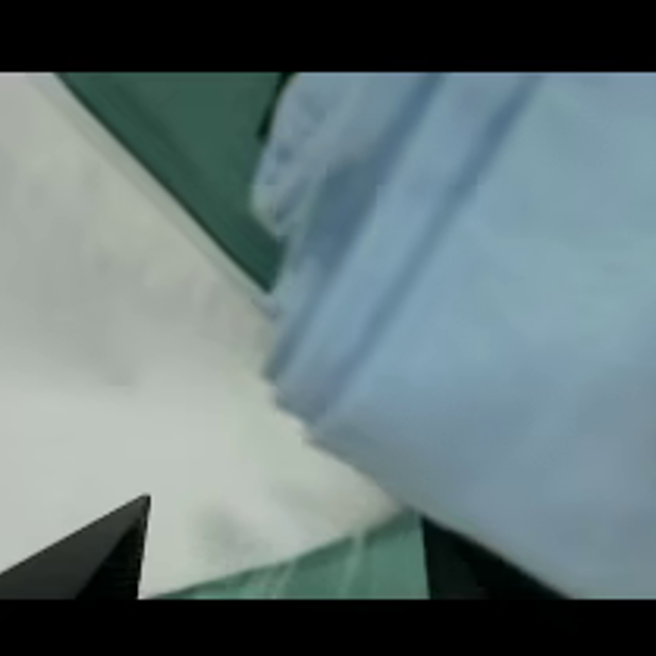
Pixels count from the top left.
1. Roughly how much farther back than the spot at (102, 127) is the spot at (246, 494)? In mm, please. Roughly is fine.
47
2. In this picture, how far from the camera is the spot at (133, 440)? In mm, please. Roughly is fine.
207
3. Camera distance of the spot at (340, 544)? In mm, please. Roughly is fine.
195
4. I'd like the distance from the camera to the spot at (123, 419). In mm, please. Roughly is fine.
203
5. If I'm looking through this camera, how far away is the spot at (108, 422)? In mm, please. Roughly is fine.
206
